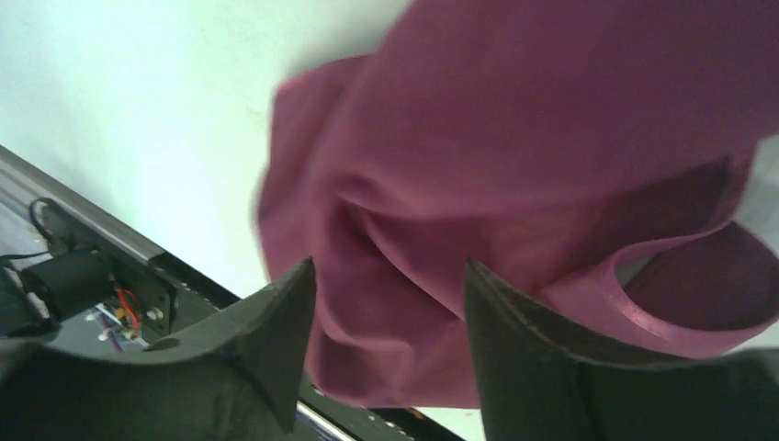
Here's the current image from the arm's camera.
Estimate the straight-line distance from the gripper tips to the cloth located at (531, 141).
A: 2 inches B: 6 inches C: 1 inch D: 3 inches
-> D
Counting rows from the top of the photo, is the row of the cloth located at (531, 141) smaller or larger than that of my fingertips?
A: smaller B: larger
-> A
